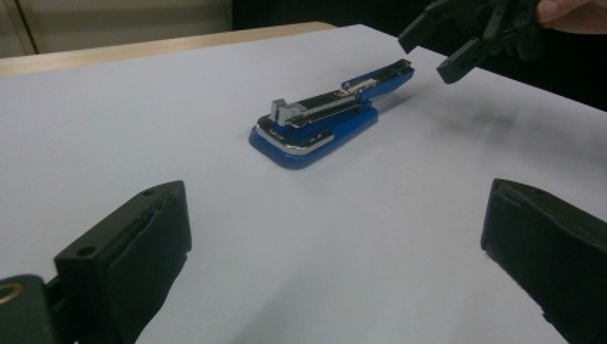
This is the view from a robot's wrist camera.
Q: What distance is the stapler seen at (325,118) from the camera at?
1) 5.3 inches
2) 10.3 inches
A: 2)
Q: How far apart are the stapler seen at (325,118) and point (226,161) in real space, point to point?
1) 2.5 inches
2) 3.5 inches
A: 2)
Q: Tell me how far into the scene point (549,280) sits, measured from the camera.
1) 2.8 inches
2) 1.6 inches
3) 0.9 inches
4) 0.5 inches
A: 1)
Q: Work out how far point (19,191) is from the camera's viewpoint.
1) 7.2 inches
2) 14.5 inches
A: 1)
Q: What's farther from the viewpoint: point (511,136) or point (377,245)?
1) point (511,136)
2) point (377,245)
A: 1)
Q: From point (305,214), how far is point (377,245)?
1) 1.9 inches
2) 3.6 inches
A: 1)
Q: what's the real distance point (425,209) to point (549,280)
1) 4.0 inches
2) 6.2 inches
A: 2)
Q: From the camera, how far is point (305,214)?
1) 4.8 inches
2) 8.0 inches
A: 2)
